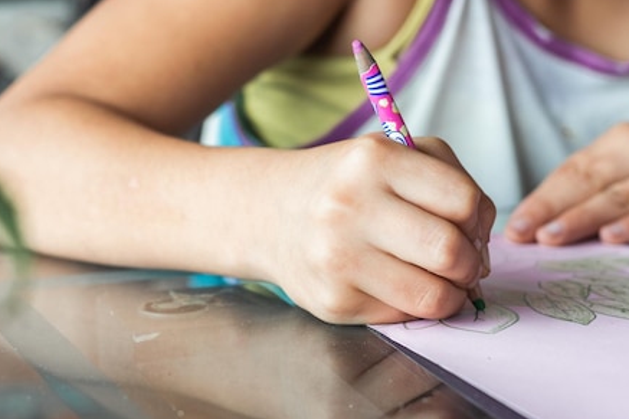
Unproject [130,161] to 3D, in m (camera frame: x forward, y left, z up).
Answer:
(0.65, 0.10, 0.02)

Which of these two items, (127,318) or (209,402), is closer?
(209,402)

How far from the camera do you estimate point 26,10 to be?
2.22 meters

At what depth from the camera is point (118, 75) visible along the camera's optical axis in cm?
73

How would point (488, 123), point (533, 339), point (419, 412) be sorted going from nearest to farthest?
point (419, 412) → point (533, 339) → point (488, 123)

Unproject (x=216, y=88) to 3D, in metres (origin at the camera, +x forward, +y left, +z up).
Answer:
(0.76, 0.06, 0.07)

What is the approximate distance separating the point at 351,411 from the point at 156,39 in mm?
380

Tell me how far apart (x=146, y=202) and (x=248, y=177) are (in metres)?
0.07

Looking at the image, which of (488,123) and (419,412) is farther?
(488,123)

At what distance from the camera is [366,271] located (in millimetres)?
518

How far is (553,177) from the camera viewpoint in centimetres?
71

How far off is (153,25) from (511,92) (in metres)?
0.28

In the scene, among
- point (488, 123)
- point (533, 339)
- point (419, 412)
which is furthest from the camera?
point (488, 123)

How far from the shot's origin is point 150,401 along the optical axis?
421 millimetres

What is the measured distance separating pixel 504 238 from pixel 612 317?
0.16m

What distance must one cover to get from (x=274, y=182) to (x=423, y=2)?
1.02 feet

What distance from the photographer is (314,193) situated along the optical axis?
536 millimetres

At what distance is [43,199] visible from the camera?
2.18ft

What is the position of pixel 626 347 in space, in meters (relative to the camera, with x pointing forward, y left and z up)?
(0.49, -0.12, -0.05)

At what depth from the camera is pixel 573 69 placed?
906 mm

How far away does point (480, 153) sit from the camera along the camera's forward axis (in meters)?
0.86

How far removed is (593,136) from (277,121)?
0.76ft

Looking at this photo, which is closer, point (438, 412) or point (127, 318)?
point (438, 412)
